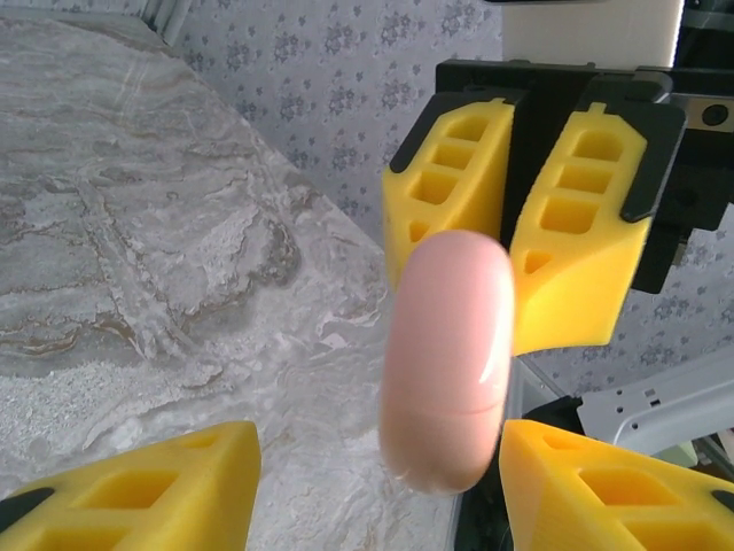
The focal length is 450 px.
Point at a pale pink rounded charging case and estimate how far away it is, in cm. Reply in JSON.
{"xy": [450, 341], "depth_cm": 7.6}
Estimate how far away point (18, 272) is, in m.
0.329
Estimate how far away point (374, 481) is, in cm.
41.4
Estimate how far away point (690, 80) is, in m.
0.150
